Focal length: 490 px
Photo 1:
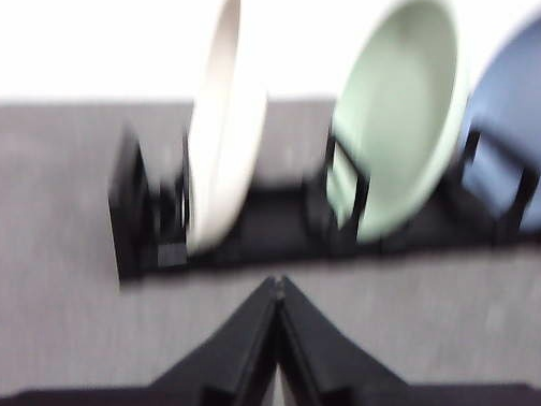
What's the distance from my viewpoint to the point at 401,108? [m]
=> The point at 401,108 sits about 0.427 m away.
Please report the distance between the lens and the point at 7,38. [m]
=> It's roughly 0.662 m from the lens.
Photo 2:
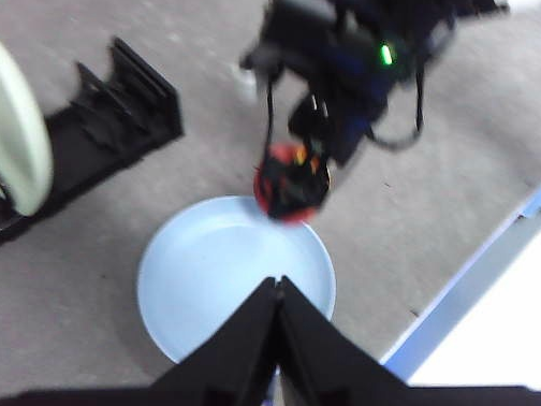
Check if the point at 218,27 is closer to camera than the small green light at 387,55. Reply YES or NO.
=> NO.
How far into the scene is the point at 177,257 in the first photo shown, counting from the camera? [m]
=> Roughly 0.377 m.
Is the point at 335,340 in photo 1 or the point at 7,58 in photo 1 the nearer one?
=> Going with the point at 335,340 in photo 1.
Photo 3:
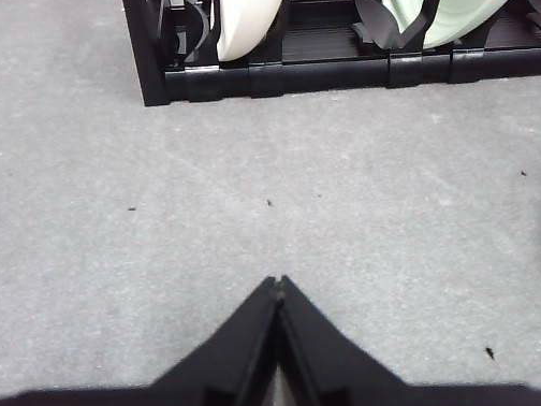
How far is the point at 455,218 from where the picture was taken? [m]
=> About 0.252 m.
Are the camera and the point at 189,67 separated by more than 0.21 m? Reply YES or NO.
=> YES.
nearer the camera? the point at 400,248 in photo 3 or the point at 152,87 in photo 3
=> It's the point at 400,248 in photo 3.
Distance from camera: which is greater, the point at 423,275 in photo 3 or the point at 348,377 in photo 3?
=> My answer is the point at 423,275 in photo 3.
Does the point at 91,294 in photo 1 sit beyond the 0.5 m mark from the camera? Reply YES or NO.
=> NO.
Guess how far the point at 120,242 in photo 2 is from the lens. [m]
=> About 0.538 m from the camera.
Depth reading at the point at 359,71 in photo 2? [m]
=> Its depth is about 0.371 m.
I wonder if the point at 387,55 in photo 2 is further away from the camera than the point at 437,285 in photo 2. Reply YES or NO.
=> NO.
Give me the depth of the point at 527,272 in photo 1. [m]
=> The depth is 0.409 m.
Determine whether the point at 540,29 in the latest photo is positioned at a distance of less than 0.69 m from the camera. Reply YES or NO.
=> YES.
